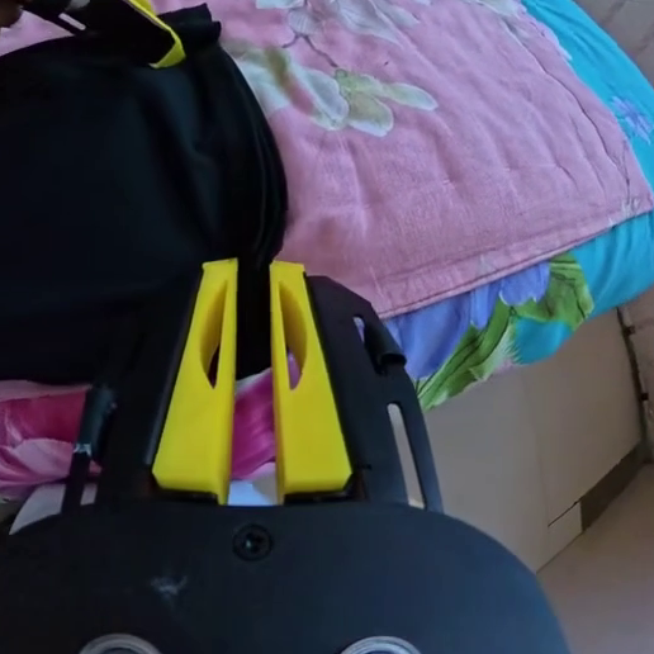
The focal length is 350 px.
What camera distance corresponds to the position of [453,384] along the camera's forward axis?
25.7cm

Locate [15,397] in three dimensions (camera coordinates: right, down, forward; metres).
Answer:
(-0.165, 0.047, 0.144)

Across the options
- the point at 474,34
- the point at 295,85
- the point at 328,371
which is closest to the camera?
the point at 328,371

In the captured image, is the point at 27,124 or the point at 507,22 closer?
the point at 27,124

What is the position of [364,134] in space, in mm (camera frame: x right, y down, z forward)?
(28, -119, 203)

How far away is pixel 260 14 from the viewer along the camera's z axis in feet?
0.696

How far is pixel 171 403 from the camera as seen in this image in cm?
7.1

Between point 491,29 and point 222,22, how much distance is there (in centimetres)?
28.6

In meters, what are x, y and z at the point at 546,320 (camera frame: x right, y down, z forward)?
(0.166, 0.001, 0.247)

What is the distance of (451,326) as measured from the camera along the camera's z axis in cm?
21.4

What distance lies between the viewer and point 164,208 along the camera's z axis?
157 mm

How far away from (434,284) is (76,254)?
0.194 m

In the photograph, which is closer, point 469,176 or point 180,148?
point 180,148

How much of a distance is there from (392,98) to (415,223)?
98 millimetres

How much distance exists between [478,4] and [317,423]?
483mm

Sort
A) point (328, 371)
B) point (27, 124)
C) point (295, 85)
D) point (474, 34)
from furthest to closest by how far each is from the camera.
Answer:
point (474, 34)
point (295, 85)
point (27, 124)
point (328, 371)

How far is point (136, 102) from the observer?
6.10 inches

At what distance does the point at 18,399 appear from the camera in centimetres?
14.6

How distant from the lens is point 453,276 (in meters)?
0.204

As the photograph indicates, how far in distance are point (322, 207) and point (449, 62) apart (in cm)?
19.6

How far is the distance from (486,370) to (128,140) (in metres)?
0.279

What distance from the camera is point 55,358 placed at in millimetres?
143
